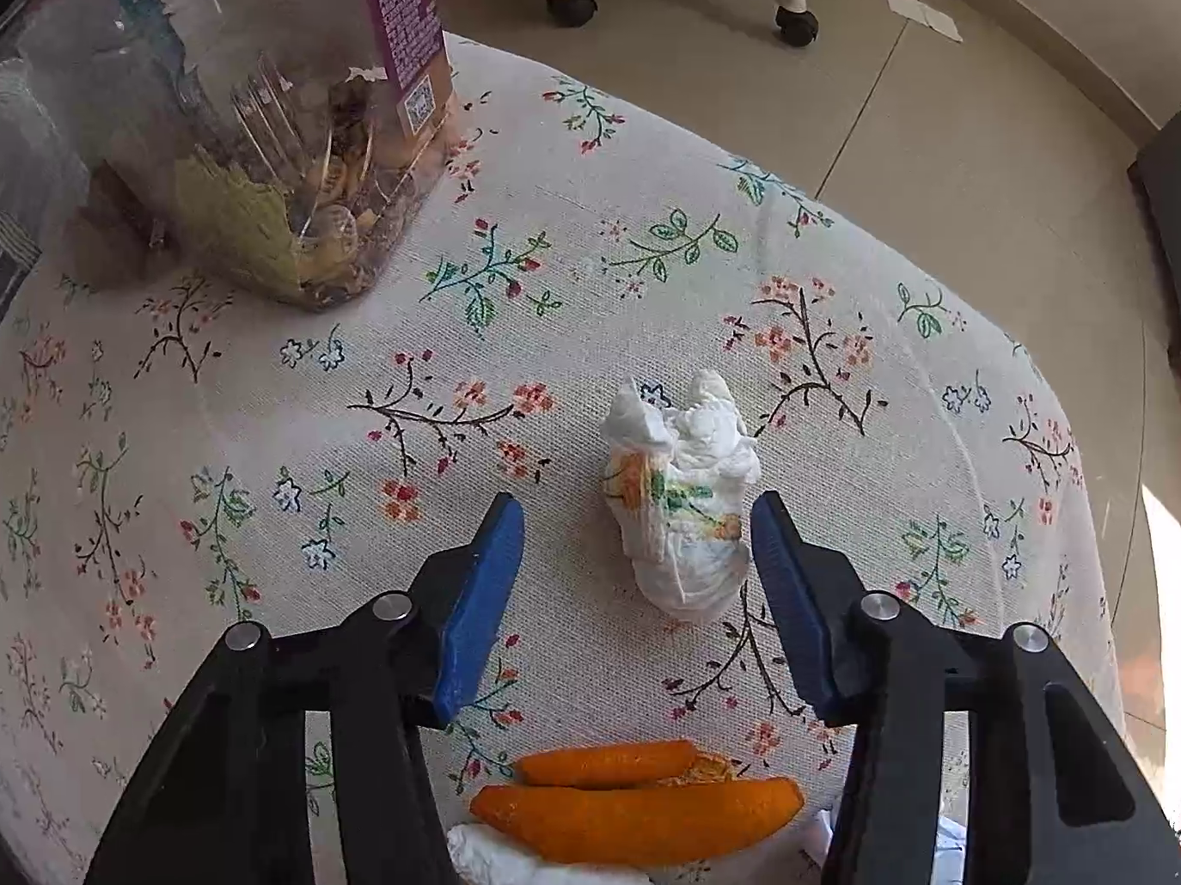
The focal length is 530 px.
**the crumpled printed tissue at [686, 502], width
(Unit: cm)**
Looks like 3.2 centimeters.

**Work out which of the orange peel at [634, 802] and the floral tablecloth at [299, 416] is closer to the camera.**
The nearer one is the orange peel.

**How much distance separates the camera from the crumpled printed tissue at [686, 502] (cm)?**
Estimated at 11.2 centimeters.

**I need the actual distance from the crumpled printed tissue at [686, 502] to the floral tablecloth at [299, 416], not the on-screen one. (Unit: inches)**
My estimate is 4.4 inches.

